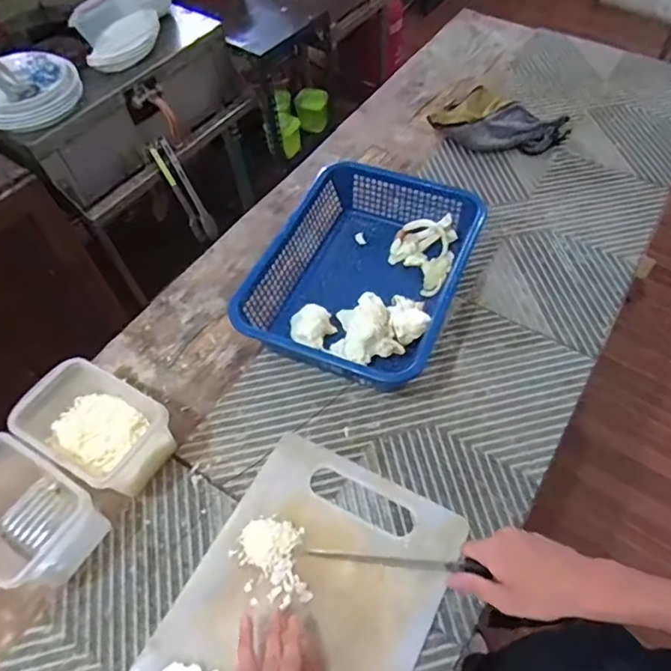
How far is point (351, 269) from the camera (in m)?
0.708
